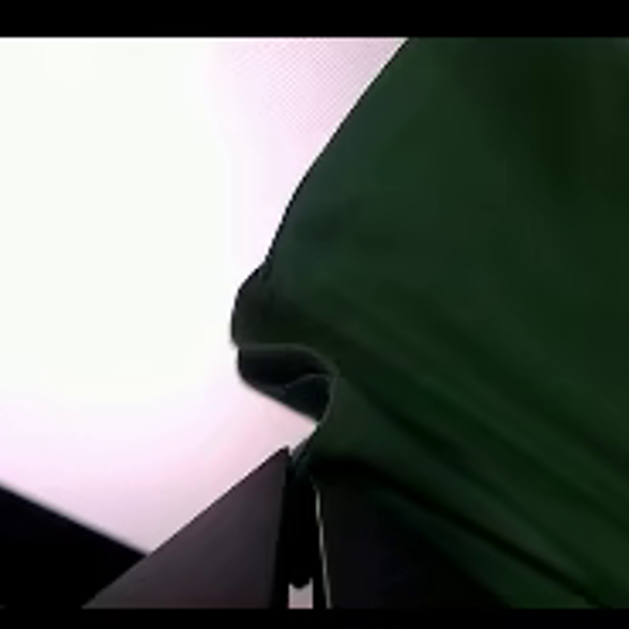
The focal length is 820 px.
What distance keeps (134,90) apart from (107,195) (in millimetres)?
35

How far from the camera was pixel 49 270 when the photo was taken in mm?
268

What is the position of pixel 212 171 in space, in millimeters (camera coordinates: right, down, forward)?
(-35, -49, 280)

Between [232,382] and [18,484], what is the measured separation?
83 millimetres

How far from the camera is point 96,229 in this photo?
26.9 cm

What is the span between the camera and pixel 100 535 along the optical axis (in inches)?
11.48

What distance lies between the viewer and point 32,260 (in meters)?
0.265

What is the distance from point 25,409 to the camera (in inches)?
10.82

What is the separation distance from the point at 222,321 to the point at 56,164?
7.9cm

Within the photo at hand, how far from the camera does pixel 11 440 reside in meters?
0.274

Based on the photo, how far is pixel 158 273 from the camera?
0.281m

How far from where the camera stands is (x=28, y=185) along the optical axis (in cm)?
25.7

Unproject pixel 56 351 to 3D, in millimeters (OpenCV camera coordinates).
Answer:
(-88, 13, 275)

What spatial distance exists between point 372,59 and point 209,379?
12.9 cm

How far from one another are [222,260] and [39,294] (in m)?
0.063

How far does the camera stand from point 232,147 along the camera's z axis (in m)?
0.281

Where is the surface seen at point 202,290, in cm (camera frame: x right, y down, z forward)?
(-4.0, -0.8, 28.9)
